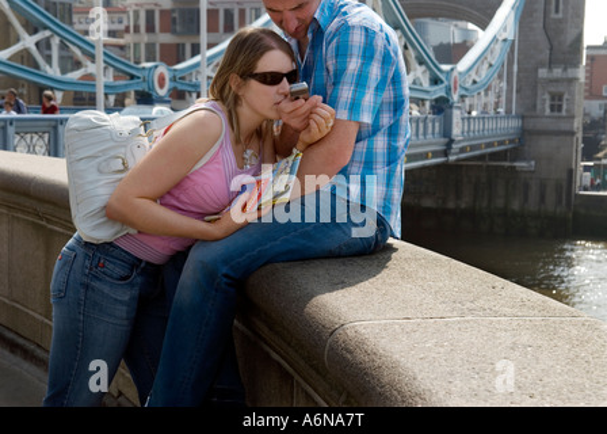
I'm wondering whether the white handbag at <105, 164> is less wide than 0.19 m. No
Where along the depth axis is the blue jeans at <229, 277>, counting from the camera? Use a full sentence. The blue jeans at <229, 277> have a depth from the camera of 3.61 m.
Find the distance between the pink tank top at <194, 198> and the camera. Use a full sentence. From where the picture was taken, the pink tank top at <194, 198> is about 3.76 m away.
